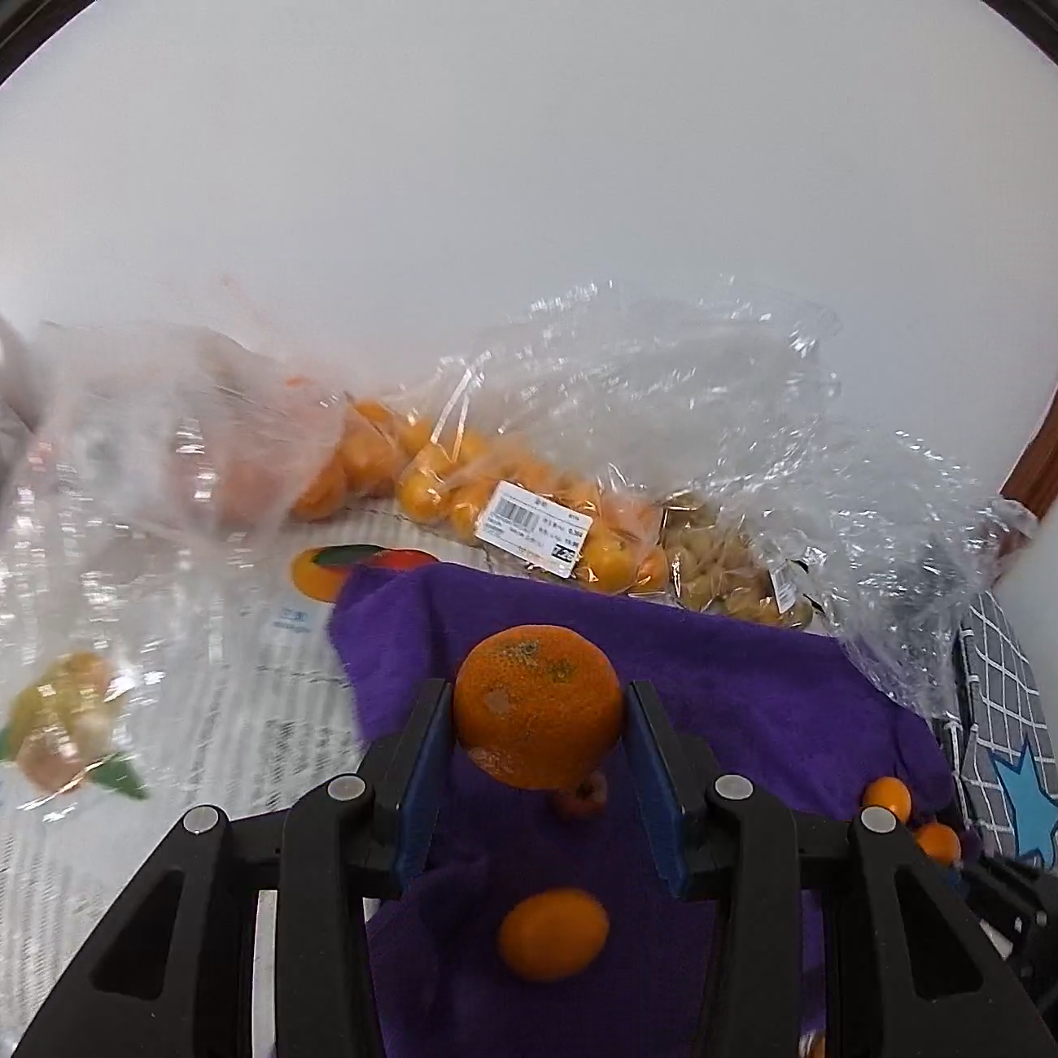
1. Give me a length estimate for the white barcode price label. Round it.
~6 cm
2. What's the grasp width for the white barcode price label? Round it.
~4 cm
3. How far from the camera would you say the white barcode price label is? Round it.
~28 cm
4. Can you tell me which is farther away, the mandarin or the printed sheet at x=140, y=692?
the printed sheet
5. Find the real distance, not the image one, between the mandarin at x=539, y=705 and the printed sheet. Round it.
~17 cm
